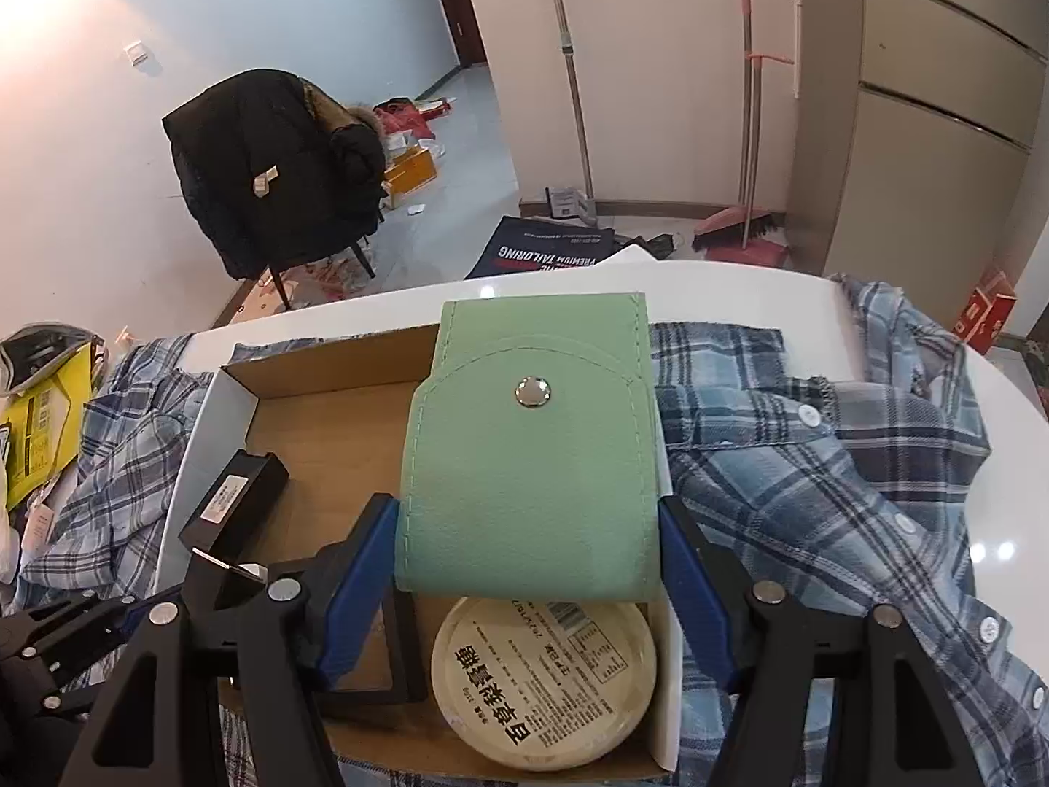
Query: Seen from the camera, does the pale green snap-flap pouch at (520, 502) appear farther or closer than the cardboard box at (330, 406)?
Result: closer
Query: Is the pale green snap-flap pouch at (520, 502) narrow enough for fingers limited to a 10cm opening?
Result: yes
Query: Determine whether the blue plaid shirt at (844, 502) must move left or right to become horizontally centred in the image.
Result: left
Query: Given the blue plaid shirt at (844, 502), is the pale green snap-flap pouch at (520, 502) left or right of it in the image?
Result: left
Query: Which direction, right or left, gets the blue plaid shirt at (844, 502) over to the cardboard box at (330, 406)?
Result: left
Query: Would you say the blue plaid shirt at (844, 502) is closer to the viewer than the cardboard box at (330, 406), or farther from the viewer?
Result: closer
